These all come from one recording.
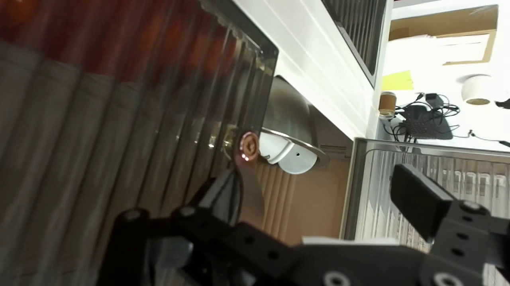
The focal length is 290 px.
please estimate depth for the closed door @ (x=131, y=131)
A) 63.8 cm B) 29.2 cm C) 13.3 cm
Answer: C
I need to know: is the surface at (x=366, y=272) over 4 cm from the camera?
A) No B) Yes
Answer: B
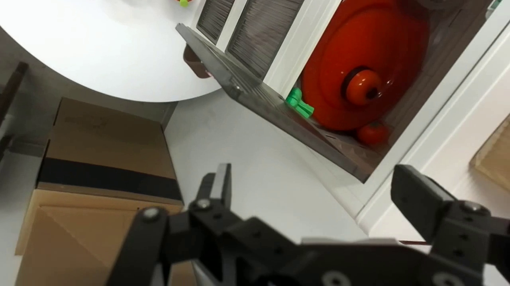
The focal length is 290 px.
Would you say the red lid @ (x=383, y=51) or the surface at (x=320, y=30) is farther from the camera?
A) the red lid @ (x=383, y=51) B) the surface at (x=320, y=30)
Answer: A
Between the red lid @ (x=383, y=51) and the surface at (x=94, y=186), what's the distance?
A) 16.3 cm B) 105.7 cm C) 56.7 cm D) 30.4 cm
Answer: B
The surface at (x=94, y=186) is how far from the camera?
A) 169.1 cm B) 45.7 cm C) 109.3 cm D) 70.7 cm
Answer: C
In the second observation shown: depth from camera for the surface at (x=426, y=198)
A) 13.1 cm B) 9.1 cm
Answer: A
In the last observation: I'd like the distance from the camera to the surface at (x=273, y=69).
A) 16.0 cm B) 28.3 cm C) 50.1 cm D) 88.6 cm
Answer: C
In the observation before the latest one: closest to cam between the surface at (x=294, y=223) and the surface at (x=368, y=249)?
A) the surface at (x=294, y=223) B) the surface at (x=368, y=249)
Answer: B
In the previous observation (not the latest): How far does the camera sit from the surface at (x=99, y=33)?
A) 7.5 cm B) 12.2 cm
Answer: B
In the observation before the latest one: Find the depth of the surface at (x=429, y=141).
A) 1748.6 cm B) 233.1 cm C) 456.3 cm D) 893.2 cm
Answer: B
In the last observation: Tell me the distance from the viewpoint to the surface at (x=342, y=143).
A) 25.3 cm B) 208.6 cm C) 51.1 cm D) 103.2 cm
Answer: C
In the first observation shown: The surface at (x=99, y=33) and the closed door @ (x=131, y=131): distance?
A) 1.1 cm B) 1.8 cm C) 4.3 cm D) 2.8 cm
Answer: C
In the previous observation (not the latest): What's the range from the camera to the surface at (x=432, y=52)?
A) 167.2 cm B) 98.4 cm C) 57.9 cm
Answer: B
